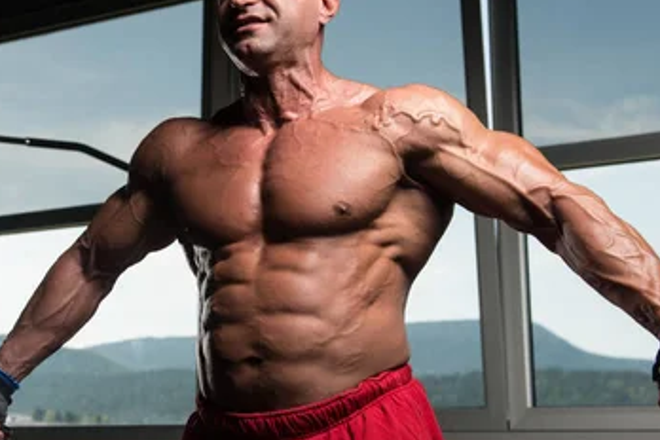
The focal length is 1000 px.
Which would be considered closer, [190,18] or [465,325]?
[465,325]

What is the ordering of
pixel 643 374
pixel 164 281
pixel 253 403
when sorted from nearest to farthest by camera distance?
1. pixel 253 403
2. pixel 643 374
3. pixel 164 281

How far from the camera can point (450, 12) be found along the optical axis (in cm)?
288

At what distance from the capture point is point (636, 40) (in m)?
2.69

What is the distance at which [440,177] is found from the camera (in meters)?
1.60

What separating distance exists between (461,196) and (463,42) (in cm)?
126

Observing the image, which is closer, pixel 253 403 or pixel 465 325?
pixel 253 403

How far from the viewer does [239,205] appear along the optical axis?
1622 millimetres

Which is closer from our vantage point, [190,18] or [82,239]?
[82,239]

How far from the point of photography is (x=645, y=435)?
7.76ft

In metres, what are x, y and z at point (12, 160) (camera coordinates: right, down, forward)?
(-1.11, -0.21, 3.42)

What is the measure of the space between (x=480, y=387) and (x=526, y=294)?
0.27 m

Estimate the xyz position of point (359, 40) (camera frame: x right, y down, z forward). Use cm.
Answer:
(9, -53, 297)

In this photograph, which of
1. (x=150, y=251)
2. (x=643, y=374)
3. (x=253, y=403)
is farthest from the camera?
(x=643, y=374)

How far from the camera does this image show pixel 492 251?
8.54 feet

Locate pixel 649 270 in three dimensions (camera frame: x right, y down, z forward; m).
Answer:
(0.44, 0.07, 1.43)

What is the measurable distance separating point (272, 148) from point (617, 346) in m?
1.27

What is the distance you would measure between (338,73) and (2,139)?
101 cm

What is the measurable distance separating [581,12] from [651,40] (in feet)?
0.66

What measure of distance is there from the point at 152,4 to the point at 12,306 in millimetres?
1143

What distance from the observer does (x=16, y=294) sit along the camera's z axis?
11.0 feet

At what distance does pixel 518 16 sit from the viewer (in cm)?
279

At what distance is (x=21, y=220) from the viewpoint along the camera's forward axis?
126 inches
